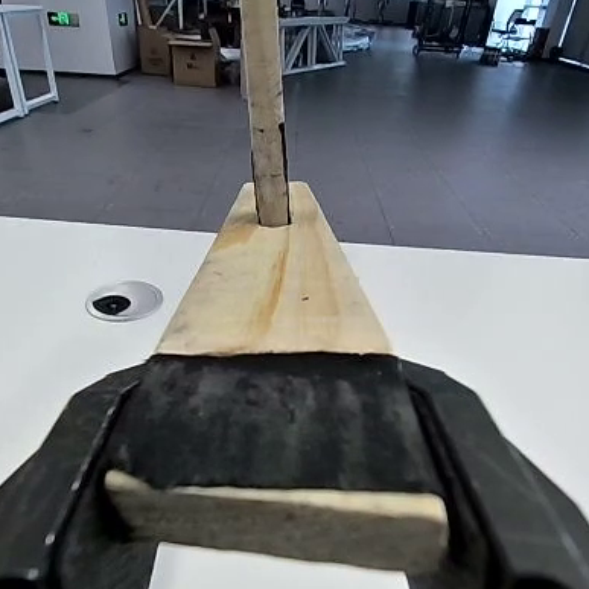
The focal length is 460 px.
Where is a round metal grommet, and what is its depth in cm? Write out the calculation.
Location: (131, 299)
Opposite edges: (87, 300), (162, 300)
Span in pixels = 162 - 87 = 75 px
Real span: about 5.7 cm
Depth = focal length * real span / span in pixels = 460 * 5.7 / 75 = 35.0 cm
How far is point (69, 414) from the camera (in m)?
0.068
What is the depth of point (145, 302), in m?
0.366
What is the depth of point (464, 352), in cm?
33.3
